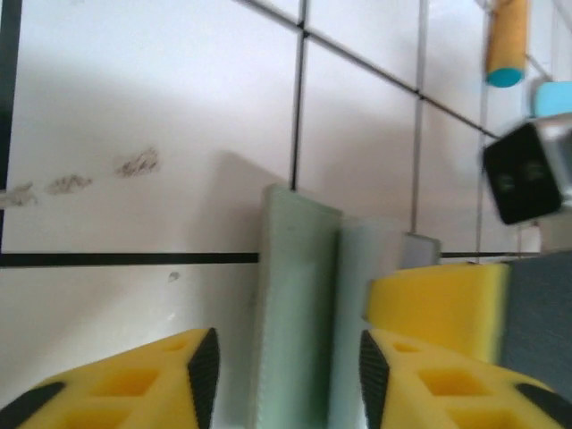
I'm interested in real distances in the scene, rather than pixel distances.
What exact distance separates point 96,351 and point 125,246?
0.105 ft

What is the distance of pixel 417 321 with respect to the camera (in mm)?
102

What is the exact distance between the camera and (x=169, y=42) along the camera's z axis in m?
0.117

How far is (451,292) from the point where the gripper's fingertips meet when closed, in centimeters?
4.7

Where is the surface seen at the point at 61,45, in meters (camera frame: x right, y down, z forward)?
(-0.062, -0.047, 0.097)

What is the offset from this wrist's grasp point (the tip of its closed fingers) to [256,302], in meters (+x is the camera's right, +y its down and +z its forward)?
(-0.013, 0.000, 0.047)

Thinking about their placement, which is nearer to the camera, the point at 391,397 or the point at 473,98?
the point at 391,397

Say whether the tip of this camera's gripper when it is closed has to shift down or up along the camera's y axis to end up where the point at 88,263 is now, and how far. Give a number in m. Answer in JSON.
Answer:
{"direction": "up", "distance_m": 0.021}

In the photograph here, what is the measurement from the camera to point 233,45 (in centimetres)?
13.2

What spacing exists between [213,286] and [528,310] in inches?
3.83

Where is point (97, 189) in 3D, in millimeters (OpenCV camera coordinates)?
(-55, -8, 103)

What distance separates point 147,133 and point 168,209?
0.083 ft

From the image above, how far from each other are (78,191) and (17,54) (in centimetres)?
3.8

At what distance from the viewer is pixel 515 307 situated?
93 millimetres

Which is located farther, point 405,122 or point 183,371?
point 405,122

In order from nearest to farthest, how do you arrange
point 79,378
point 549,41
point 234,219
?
1. point 79,378
2. point 234,219
3. point 549,41

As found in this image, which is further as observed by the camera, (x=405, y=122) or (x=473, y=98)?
(x=473, y=98)

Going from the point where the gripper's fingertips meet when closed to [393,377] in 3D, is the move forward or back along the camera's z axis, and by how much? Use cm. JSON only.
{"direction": "back", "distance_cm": 2.8}

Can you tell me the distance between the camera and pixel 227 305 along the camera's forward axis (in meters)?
0.132

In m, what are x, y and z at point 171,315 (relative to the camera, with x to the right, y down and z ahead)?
(-0.038, 0.033, 0.118)

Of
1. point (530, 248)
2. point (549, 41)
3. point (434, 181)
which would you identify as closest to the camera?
point (434, 181)

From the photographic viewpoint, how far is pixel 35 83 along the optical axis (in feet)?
0.306

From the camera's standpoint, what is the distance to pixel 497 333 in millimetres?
90

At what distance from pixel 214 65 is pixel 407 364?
0.113m

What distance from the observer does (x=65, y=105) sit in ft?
0.320

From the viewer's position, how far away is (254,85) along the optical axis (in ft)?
0.455

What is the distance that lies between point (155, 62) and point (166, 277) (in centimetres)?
7.0
